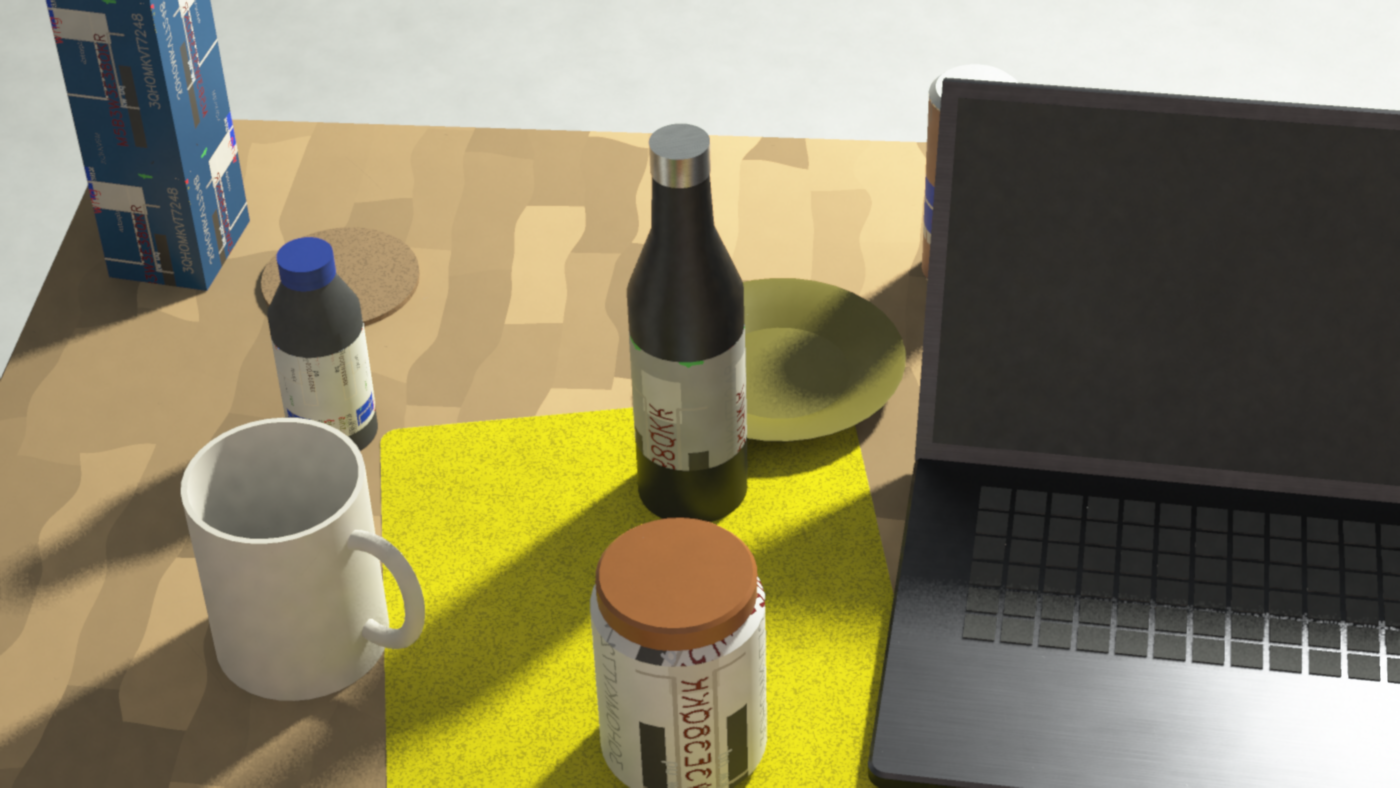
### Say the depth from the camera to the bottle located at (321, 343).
The depth is 1.37 m.

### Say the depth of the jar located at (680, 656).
The depth is 1.16 m.

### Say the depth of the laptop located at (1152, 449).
The depth is 1.37 m.

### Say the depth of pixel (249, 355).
The depth is 1.49 m.

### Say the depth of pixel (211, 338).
The depth is 1.50 m.

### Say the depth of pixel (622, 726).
The depth is 1.21 m.

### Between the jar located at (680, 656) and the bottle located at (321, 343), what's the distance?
roughly 0.32 m

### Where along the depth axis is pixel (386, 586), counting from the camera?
That's 1.35 m.

